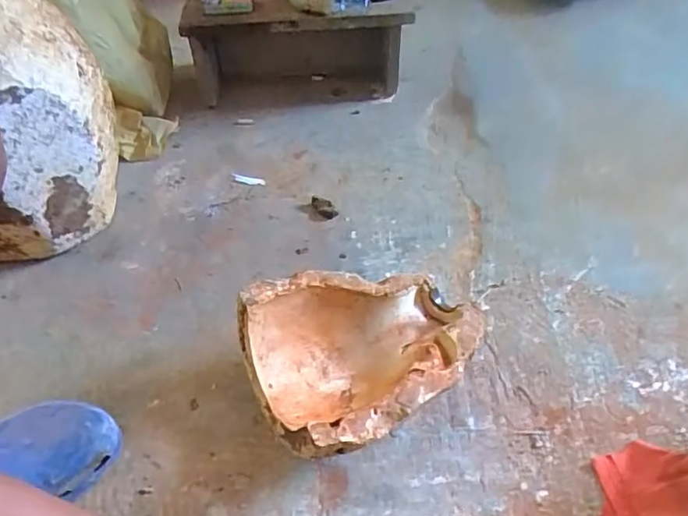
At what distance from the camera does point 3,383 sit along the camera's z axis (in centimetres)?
62.2

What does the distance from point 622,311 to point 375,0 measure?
604mm

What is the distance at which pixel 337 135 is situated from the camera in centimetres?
91.4

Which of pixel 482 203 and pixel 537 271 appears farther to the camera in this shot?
pixel 482 203

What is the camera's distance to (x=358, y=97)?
3.197ft

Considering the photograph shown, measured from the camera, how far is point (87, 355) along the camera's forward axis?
2.108 ft

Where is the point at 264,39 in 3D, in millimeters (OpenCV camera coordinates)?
(-134, -366, 925)

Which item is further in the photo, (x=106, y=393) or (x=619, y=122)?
(x=619, y=122)

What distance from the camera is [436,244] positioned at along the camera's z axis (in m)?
0.736

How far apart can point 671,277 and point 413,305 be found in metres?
0.317

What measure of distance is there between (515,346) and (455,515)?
200mm

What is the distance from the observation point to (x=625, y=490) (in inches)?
19.46

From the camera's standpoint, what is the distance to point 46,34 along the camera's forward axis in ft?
2.071

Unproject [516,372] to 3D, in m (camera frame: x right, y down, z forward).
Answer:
(0.184, 0.122, 0.593)

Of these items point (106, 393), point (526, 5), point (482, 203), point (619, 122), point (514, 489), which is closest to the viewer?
point (514, 489)

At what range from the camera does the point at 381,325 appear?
59.5 centimetres

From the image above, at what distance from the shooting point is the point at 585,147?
86.5 cm

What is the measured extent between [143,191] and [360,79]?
415 millimetres

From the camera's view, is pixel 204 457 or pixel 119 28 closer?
pixel 204 457

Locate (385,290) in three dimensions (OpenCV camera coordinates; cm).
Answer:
(4.5, 3.5, 59.2)

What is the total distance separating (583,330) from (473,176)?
0.297 meters

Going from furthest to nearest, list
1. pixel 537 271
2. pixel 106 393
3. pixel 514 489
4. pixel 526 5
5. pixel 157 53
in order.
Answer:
pixel 526 5 > pixel 157 53 > pixel 537 271 > pixel 106 393 > pixel 514 489

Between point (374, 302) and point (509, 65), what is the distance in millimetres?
586
